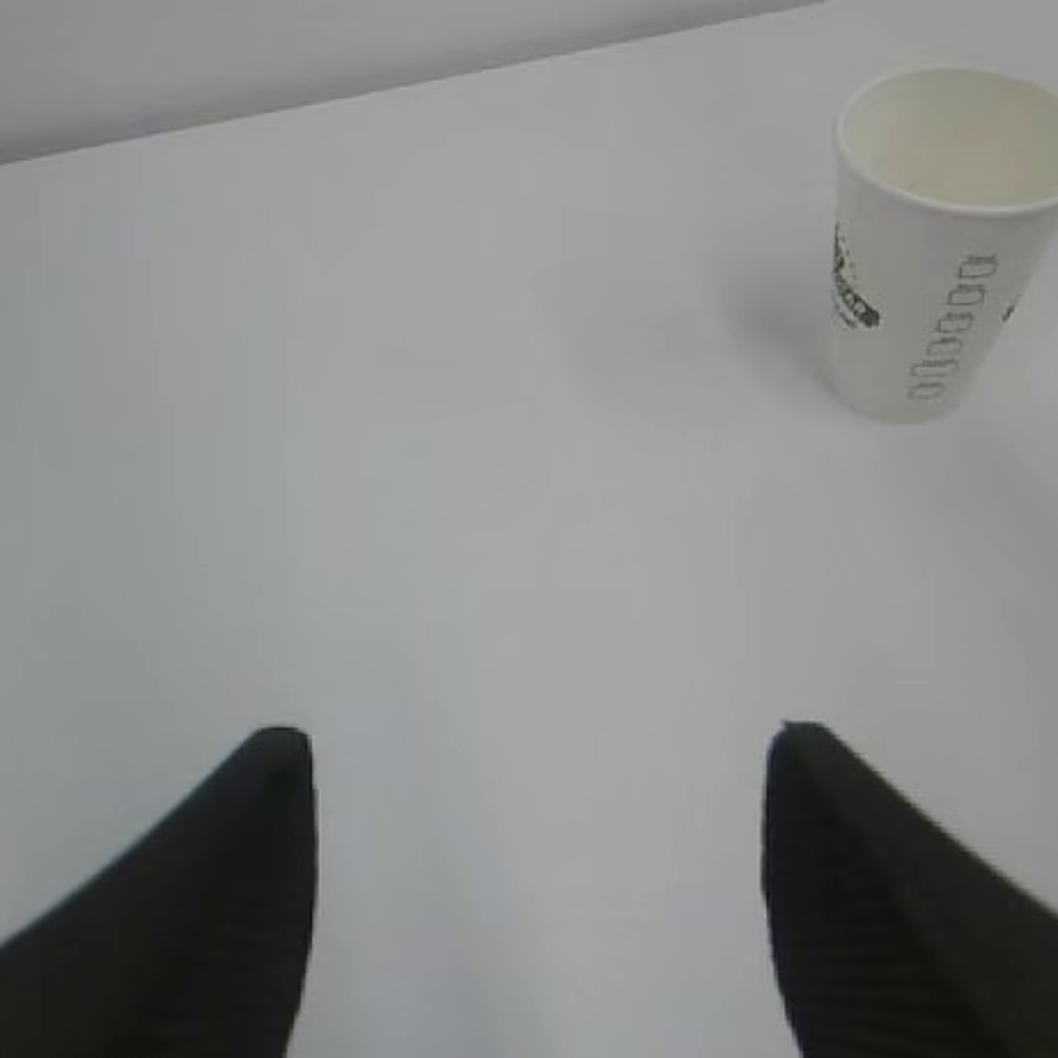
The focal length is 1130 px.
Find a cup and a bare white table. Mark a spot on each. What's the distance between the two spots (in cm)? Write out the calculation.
Cup: pixel (948, 242), depth: about 37.8 cm
Bare white table: pixel (361, 460), depth: about 47.0 cm
Gap in the image plane: about 22.0 cm
Depth gap = 47.0 - 37.8 = 9.2 cm
Total distance = sqrt(gap in the image plane^2 + depth gap^2) = sqrt(22.0^2 + 9.2^2) = 23.8 cm
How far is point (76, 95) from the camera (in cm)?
61.9
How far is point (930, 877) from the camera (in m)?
0.09
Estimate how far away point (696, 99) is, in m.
0.61
